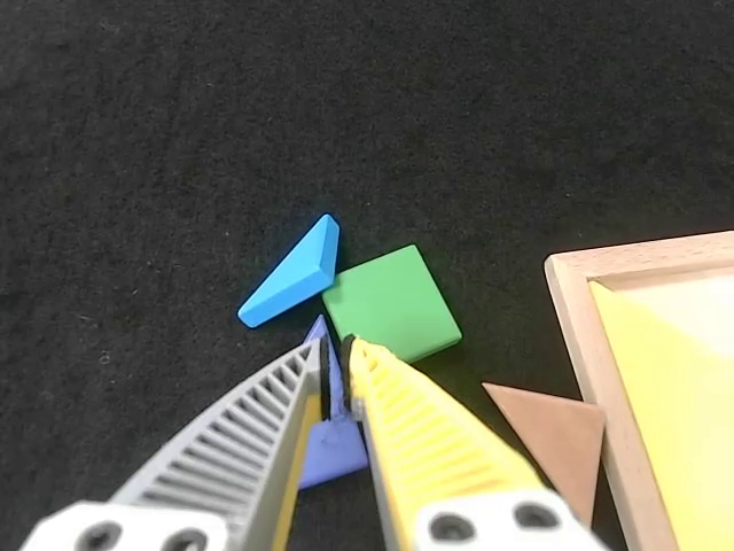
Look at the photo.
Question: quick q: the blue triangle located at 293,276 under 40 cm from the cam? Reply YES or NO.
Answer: YES

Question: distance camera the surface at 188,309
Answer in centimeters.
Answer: 17.8 cm

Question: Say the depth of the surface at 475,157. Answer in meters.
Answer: 0.202 m

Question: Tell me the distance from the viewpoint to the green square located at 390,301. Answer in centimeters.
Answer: 16.8 cm

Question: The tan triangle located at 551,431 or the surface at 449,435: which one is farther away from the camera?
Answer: The tan triangle located at 551,431

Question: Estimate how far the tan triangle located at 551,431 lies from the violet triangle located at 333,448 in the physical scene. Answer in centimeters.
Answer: 6.5 cm

